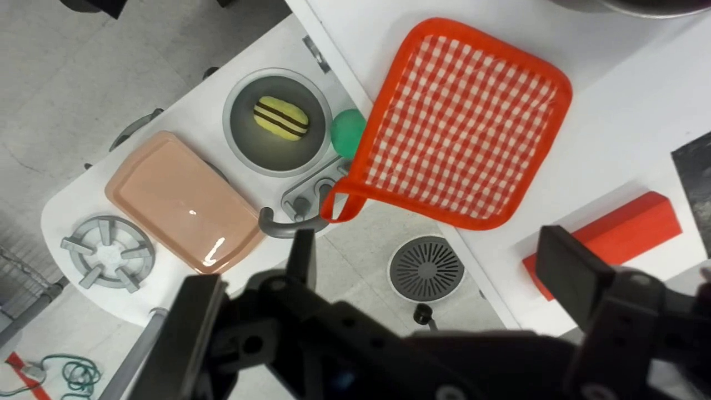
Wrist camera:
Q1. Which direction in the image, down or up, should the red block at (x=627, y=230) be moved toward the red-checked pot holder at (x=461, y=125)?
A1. Up.

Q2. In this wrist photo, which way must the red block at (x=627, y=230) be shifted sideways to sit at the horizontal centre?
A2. Left.

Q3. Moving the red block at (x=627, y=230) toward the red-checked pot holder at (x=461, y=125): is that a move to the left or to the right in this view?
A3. Left.

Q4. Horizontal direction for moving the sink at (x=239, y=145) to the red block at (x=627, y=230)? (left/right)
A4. Right.

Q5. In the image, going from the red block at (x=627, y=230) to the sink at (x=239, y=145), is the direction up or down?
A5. Up.

